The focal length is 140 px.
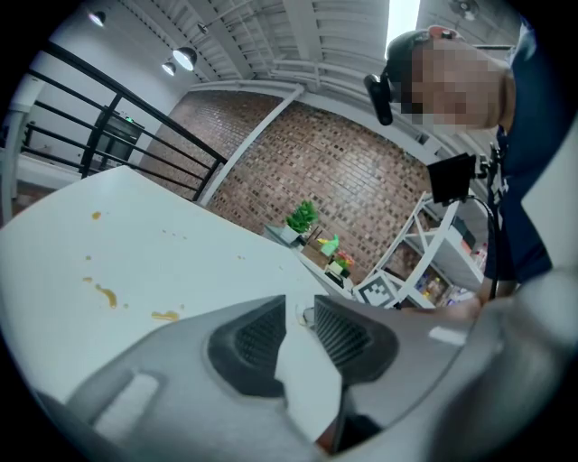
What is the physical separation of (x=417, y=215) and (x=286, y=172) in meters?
1.535

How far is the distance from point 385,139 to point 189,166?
318.5 cm

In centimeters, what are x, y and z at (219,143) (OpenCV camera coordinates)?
(-124.7, -142.4, 191.8)

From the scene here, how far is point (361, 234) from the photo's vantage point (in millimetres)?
1288

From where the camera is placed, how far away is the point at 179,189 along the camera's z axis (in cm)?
208.4

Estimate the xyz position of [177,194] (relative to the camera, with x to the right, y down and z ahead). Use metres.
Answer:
(-2.205, -0.621, 2.084)

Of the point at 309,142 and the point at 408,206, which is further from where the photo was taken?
the point at 309,142

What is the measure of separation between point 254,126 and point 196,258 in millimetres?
2269

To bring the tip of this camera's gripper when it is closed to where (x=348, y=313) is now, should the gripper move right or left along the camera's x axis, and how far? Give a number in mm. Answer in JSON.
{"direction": "right", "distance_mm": 25}

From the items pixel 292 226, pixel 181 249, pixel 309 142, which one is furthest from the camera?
pixel 309 142

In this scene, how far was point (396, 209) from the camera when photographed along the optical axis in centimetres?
121.6

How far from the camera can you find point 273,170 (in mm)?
1593

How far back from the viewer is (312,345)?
0.224 m

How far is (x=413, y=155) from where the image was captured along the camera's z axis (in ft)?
3.903

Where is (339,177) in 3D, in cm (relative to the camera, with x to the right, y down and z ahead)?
(49.4, -54.5, 139.8)

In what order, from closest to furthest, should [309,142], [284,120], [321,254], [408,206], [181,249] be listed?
[181,249] → [321,254] → [408,206] → [309,142] → [284,120]

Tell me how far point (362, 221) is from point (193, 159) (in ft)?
6.717

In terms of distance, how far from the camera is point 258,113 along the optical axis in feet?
5.871

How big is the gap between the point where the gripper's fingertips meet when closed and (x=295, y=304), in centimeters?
26.2

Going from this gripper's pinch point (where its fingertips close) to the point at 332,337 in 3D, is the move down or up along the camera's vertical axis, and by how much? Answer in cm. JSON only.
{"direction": "down", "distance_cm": 2.2}

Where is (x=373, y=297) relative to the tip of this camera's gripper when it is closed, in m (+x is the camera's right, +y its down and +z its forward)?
(0.131, 0.070, 0.093)

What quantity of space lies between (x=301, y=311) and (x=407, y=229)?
1377 mm

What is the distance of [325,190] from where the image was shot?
142.0 cm

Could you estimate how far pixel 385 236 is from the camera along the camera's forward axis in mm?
1222

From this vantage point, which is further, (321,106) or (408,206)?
(321,106)

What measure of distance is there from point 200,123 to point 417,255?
4.379 m
